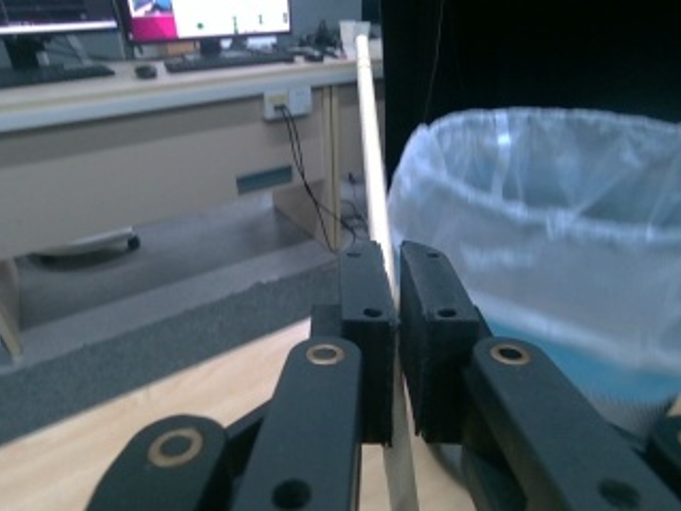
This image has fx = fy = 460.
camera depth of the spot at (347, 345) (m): 0.07
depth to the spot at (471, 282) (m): 0.25
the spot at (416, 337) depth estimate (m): 0.08
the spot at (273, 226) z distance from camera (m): 2.15
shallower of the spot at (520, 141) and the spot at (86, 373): spot at (520, 141)
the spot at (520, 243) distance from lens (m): 0.23
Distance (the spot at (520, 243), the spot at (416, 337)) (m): 0.17
